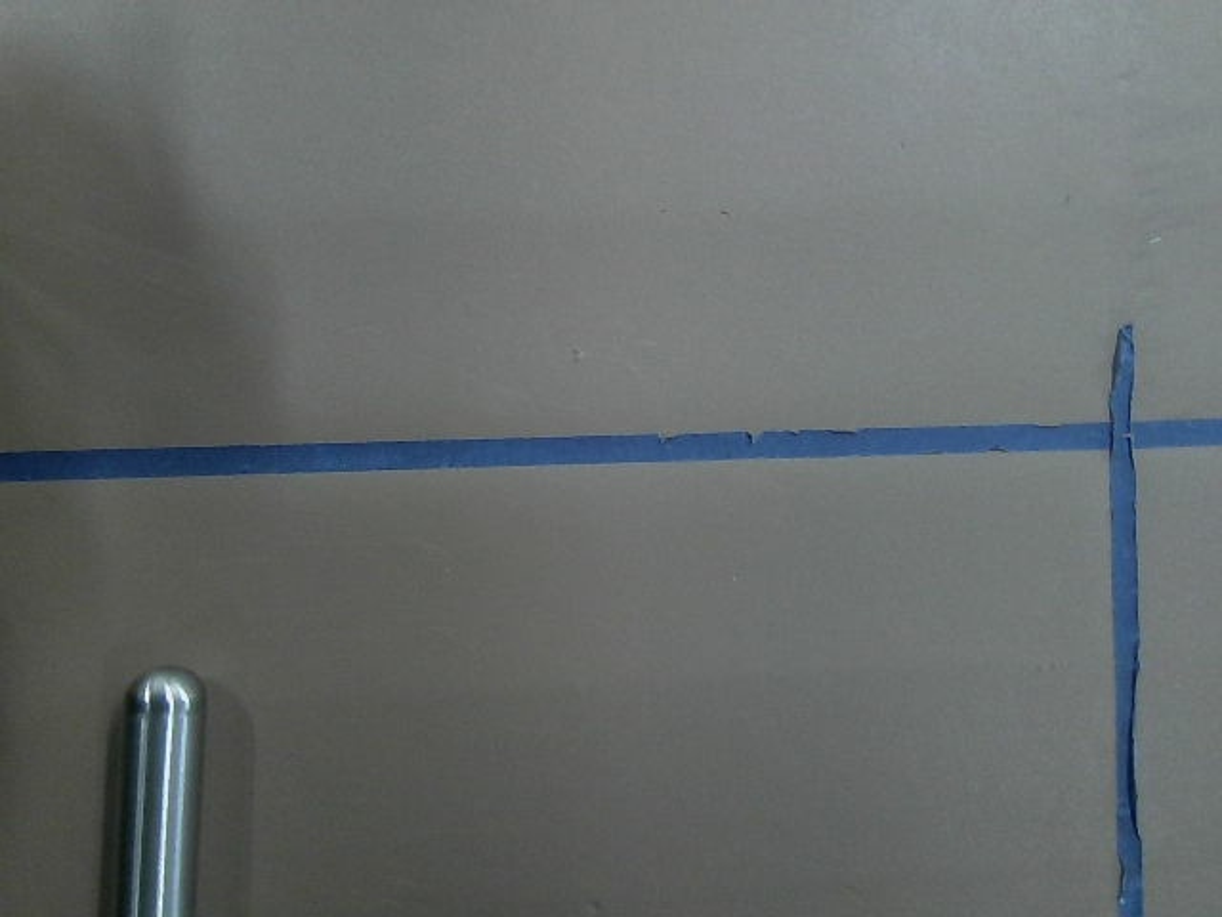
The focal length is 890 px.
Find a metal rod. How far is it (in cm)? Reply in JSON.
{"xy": [167, 696], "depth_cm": 28.1}
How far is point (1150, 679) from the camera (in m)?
0.320
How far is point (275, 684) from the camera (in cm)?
30.0
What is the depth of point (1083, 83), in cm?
31.7
